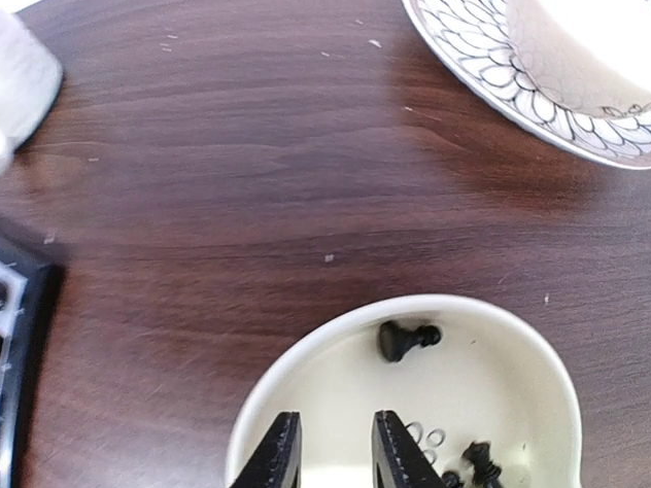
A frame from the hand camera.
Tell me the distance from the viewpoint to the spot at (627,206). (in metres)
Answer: 0.157
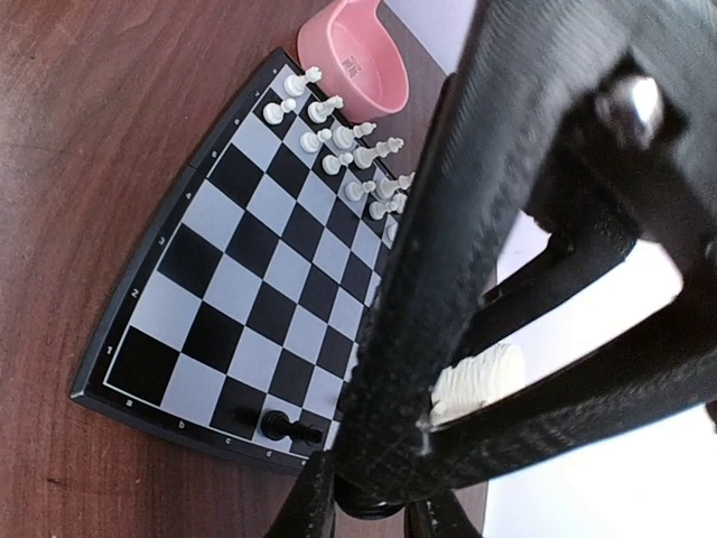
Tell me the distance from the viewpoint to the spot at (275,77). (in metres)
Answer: 0.257
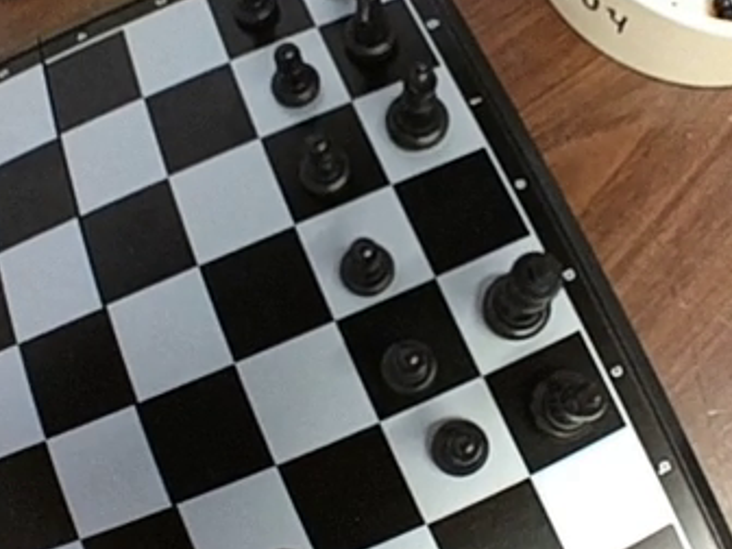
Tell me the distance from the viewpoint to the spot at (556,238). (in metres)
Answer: 0.213
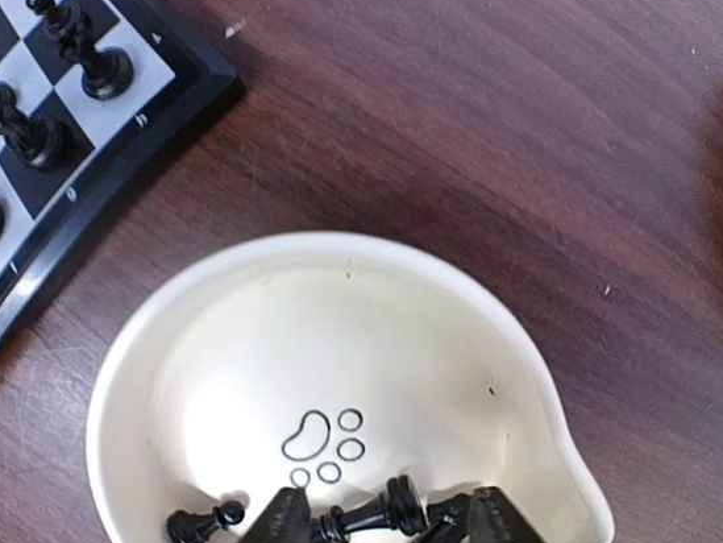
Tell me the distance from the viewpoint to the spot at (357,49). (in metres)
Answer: 0.137
